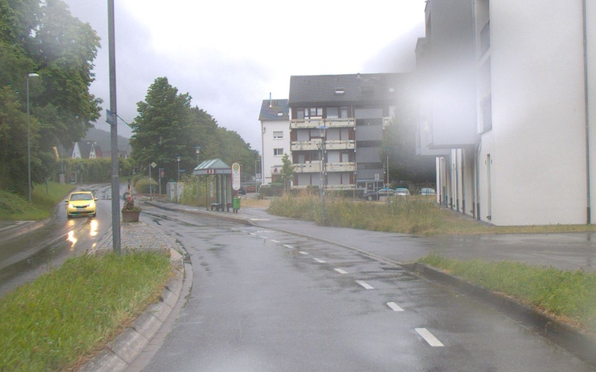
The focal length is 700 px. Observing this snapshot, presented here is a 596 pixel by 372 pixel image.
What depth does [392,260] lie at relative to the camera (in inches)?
585

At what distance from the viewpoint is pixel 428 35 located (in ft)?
114

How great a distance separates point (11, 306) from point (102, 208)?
37320 millimetres

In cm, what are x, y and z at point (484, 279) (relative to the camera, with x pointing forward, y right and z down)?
(1010, 271, 129)

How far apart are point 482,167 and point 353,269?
1731 cm

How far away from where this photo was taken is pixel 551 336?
707 cm

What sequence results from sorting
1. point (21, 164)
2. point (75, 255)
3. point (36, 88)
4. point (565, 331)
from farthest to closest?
point (21, 164) > point (36, 88) > point (75, 255) > point (565, 331)

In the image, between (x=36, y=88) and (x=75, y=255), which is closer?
(x=75, y=255)

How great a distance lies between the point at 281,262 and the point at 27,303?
769cm

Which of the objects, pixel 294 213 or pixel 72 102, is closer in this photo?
pixel 294 213

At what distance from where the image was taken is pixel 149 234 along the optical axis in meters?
25.9

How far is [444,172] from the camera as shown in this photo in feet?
164

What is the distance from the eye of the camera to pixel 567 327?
7.20 m

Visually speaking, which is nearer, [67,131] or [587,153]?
[587,153]

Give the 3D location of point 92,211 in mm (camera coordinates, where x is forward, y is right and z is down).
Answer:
(43055, -12374, 1487)

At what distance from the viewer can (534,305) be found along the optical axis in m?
8.11

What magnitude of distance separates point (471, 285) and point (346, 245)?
852cm

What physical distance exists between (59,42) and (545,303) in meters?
53.1

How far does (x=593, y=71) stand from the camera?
2468cm

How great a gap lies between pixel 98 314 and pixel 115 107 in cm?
613

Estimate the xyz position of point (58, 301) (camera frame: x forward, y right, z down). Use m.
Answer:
(7.74, -2.59, 1.20)

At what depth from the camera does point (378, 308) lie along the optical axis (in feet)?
29.6

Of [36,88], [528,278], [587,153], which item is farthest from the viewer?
[36,88]
